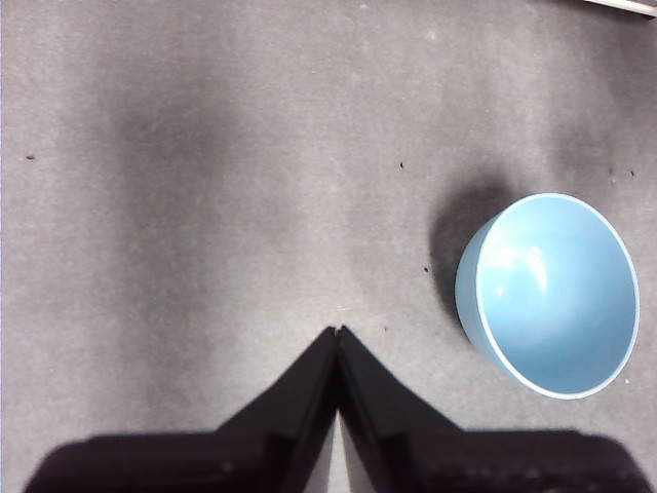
The blue bowl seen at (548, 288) lies to the gripper's right.
Projected onto the approach axis, the distance from the fingertips to the blue bowl comes to 7 inches.
